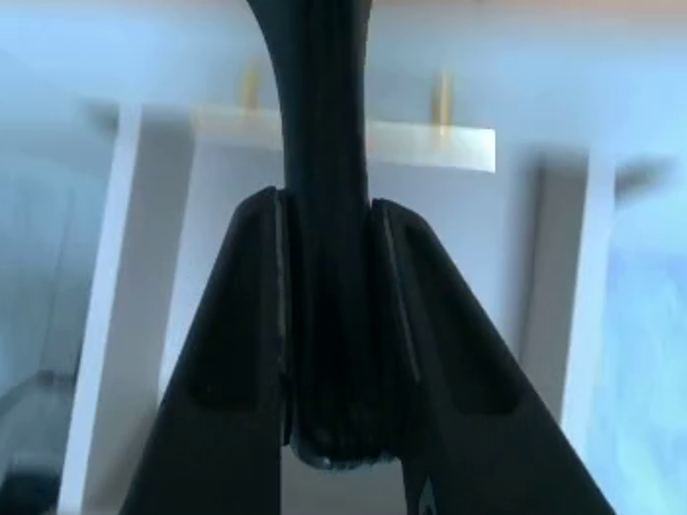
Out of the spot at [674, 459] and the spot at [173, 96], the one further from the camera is the spot at [674, 459].
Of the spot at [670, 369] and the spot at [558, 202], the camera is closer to the spot at [558, 202].
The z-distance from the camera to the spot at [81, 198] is 1016 mm.
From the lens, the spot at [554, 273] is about 512 mm away.
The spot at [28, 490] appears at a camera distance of 750 mm.
